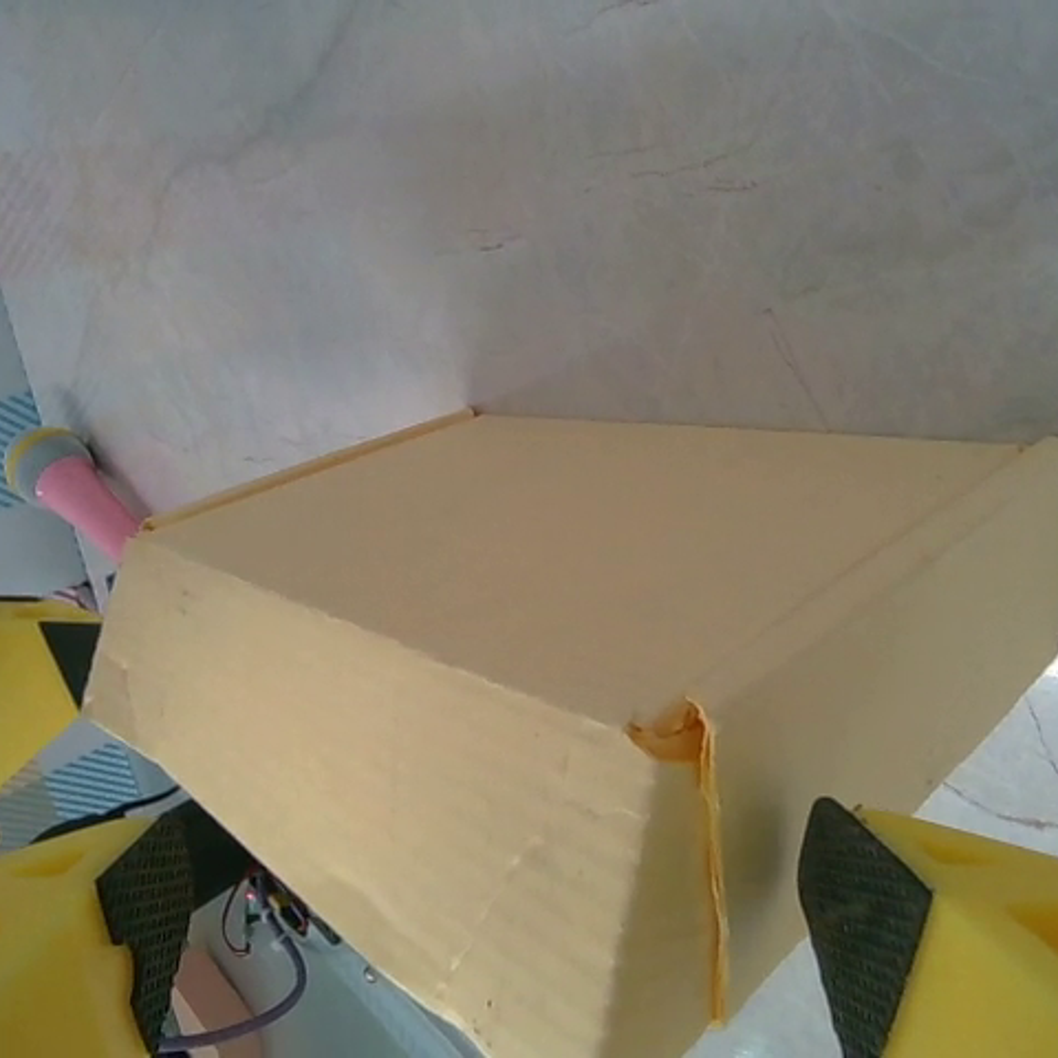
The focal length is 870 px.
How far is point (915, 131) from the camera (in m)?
0.140
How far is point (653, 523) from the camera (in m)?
0.143
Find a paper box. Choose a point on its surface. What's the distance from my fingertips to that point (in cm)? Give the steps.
Where the fingertips would meet: at (495, 858), depth ≈ 9.3 cm
Paper box: at (523, 684), depth ≈ 10.2 cm
Forward = object depth - fingertip depth = 10.2 - 9.3 = 0.9 cm
Right of the fingertips ≈ 0.3 cm
Down from the fingertips ≈ -1.7 cm
Total distance = √(forward² + right² + down²) = √(0.9² + 0.3² + (-1.7)²) = 1.9 cm
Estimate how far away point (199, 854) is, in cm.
52.1
